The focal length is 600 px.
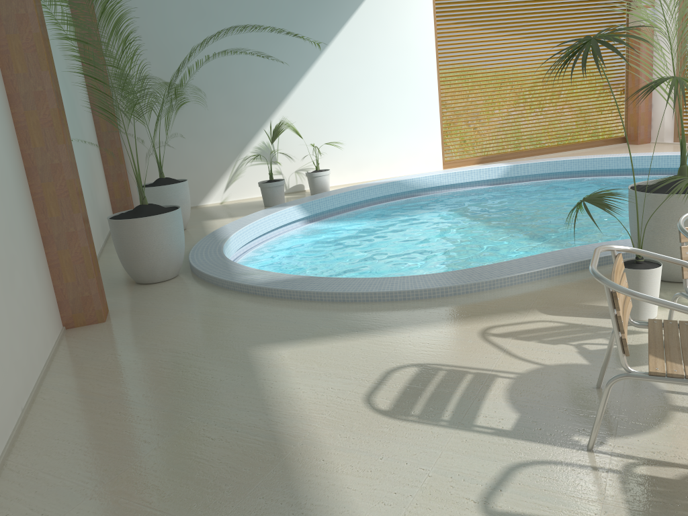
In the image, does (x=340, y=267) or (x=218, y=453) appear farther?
(x=340, y=267)

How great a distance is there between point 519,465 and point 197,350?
2.23m

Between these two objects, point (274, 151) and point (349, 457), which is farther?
point (274, 151)

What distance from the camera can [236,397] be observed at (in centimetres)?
317

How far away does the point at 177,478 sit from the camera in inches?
99.1

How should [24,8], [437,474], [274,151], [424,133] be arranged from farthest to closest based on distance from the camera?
[424,133], [274,151], [24,8], [437,474]

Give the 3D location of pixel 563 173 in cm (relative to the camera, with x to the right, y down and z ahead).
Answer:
(378, -145, 1027)

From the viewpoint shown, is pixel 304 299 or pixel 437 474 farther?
pixel 304 299

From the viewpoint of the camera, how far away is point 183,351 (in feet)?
12.7

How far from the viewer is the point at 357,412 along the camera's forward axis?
2883 mm

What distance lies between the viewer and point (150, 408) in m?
3.15

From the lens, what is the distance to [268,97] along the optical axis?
31.9 feet

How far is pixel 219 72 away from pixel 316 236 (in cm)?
344

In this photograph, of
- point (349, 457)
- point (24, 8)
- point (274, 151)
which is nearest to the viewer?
point (349, 457)

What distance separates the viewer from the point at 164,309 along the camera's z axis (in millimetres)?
4755

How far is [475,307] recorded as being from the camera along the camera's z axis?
408 centimetres

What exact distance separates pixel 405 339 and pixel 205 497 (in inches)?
65.4

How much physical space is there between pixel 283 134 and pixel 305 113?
1.67 feet

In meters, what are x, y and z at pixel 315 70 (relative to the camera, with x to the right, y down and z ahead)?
(-0.47, -3.10, 9.85)

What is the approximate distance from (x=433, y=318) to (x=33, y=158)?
3.01 m

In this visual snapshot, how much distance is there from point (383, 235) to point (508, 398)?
15.8 feet

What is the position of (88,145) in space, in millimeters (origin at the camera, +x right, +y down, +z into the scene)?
(-3324, -1463, 7746)

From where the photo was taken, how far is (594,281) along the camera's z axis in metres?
4.32
